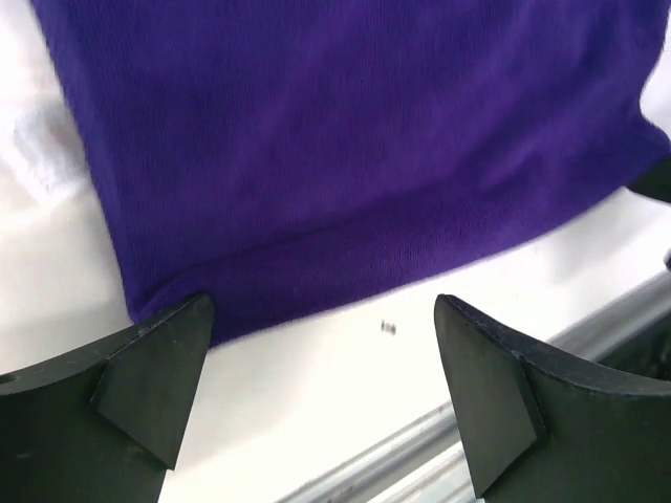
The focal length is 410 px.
What depth would a depth sensor at the camera report for the point at 116,445 in m?
=> 0.088 m
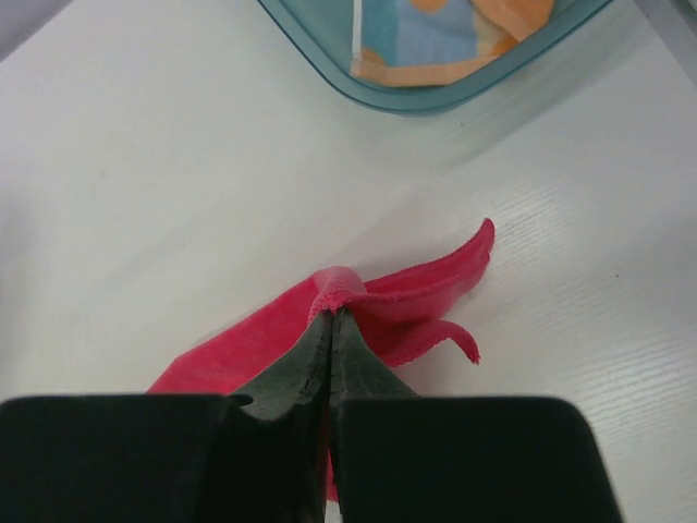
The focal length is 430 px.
What depth would a depth sensor at the camera report for the point at 230,95 in m?
=> 0.389 m
